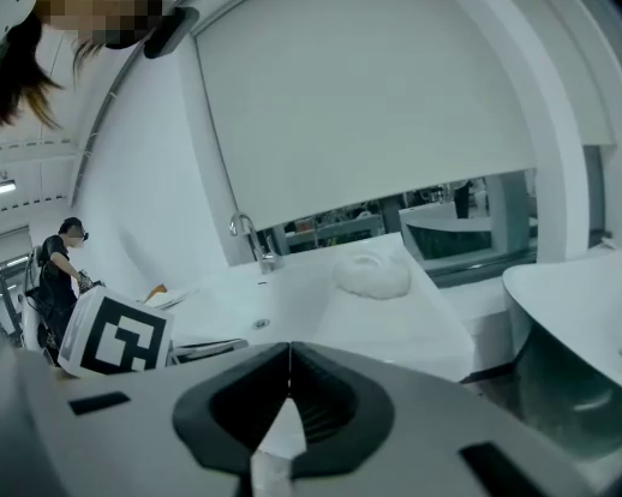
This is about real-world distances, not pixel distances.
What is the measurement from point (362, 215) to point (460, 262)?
2.706 feet

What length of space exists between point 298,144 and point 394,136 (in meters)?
0.426

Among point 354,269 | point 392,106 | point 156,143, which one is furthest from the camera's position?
point 156,143

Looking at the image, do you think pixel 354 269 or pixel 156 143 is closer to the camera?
pixel 354 269

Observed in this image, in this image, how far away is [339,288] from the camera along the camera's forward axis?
45.2cm

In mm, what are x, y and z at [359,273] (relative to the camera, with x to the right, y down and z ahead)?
(104, 52, 383)

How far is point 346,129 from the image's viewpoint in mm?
714

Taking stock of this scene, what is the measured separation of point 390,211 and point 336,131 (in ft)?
1.415

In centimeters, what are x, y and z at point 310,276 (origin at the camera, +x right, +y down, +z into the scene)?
(-0.1, 9.2, 58.8)

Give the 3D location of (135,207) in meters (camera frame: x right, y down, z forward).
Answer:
(-1.333, -0.331, 1.004)

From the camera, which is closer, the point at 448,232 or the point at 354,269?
the point at 354,269

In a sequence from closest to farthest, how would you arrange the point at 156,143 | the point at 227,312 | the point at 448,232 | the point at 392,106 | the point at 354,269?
the point at 354,269
the point at 227,312
the point at 392,106
the point at 156,143
the point at 448,232

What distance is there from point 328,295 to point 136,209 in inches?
60.58

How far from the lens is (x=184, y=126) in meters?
0.721

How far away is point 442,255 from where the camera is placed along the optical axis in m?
1.320

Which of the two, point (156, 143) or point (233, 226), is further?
point (156, 143)

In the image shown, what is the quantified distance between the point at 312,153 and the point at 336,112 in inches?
8.46

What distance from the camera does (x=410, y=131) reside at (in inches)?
25.53

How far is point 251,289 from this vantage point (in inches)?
25.36

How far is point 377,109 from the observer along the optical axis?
655 millimetres

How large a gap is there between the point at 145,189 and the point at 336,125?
126.0 cm

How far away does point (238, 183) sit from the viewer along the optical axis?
921 millimetres

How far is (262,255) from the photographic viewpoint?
27.60 inches
